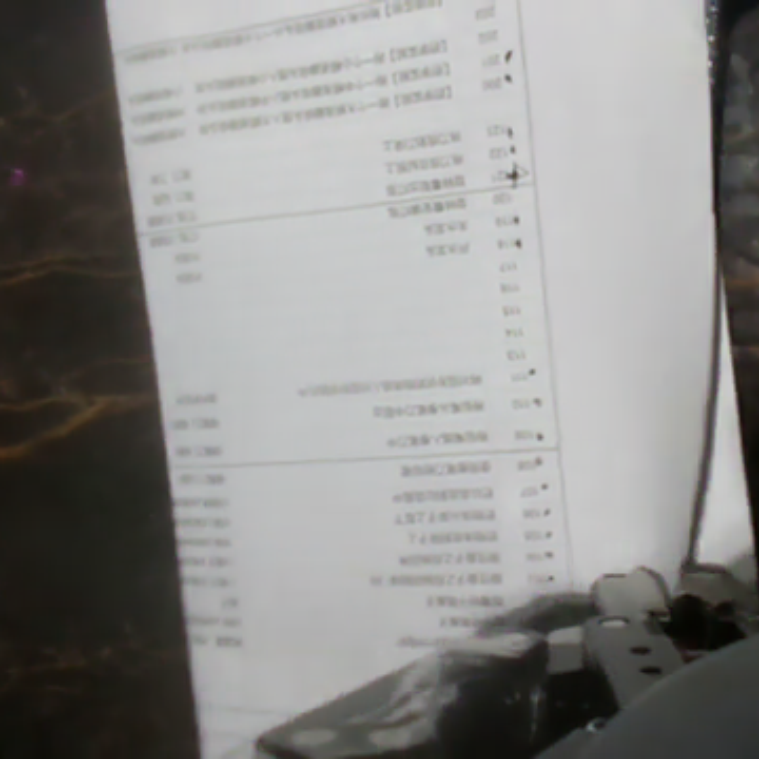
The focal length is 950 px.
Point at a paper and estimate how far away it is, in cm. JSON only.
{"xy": [420, 165], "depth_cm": 22.8}
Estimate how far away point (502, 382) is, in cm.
22.7
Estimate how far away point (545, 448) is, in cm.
22.7
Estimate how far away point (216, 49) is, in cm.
23.9
